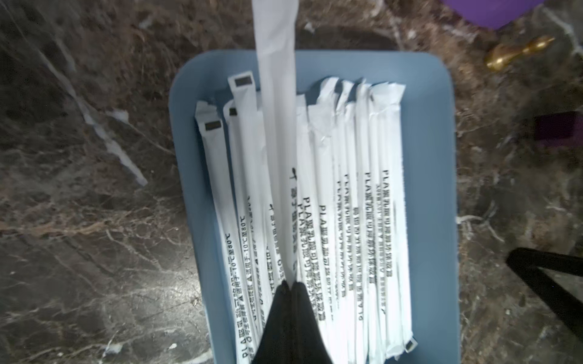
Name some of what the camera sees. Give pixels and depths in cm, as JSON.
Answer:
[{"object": "storage box", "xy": [434, 158], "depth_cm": 16.0}]

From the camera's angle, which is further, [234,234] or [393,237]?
[393,237]

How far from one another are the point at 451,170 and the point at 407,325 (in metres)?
0.14

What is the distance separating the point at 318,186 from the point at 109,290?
0.491 ft

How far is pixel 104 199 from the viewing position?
0.12 metres

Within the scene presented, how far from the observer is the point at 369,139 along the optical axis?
6.67 inches

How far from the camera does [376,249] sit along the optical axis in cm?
17.9

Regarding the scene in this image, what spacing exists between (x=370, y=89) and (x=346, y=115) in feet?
0.10

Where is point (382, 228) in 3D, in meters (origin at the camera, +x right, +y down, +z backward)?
(0.084, 0.043, -0.178)

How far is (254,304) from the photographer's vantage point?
0.14m

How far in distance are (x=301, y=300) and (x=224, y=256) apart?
7.3 centimetres

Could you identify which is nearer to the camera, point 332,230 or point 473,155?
point 332,230

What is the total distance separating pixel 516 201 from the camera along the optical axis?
0.25 m

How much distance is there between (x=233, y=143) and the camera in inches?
5.18

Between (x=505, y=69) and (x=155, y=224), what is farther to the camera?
(x=505, y=69)

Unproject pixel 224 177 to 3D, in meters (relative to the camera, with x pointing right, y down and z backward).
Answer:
(-0.040, 0.001, -0.132)

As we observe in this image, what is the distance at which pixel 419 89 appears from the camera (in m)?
0.16

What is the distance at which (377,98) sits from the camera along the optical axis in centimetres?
16.8
